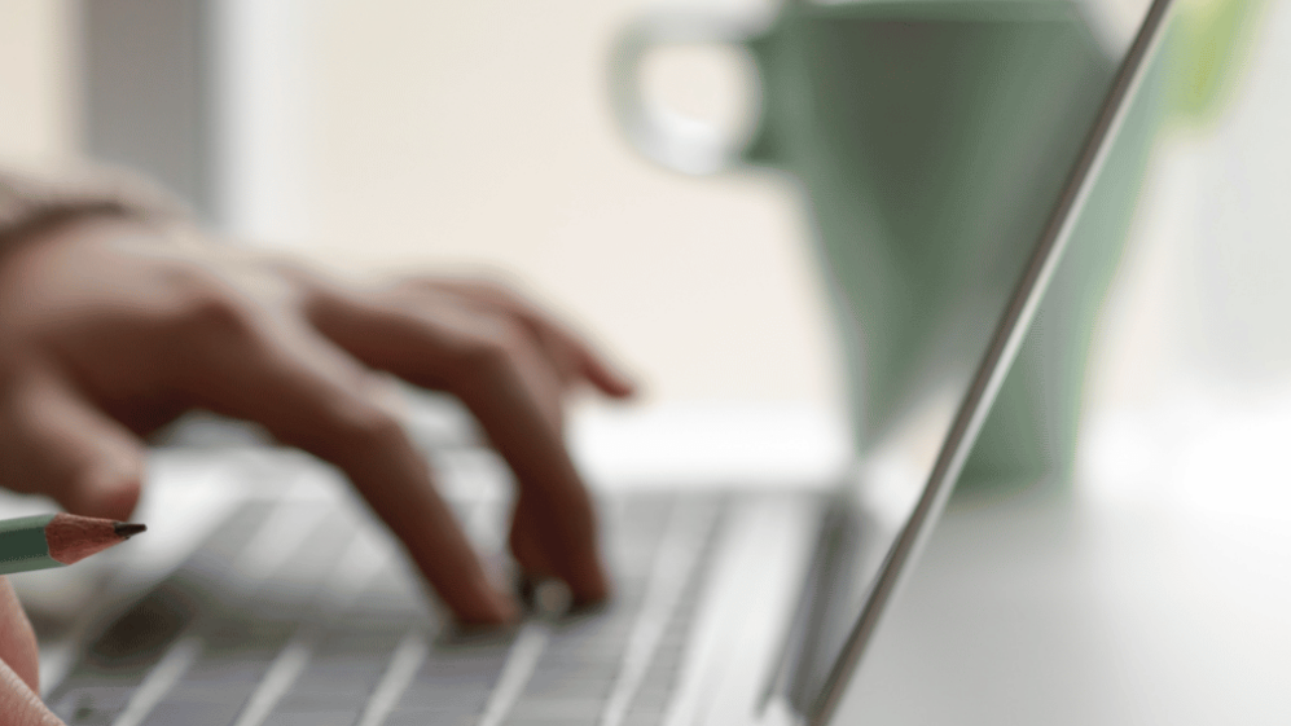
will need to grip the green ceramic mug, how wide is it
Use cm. ~8.3 cm.
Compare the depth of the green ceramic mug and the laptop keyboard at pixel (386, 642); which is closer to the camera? The laptop keyboard.
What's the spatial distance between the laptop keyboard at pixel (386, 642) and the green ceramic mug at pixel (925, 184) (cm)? ~21.2 cm.
